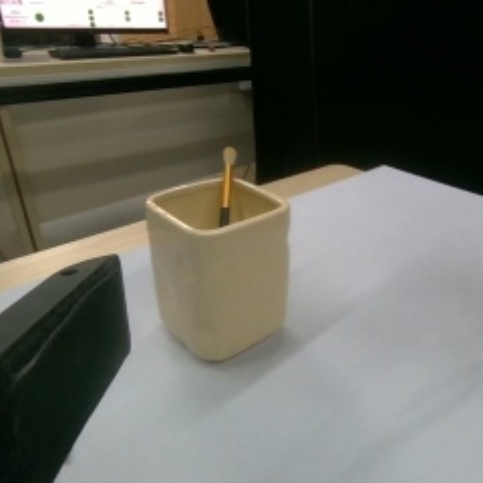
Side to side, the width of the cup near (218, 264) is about 9.5 cm.
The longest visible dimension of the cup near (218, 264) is 13.6 cm.
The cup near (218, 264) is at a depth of 27.1 cm.
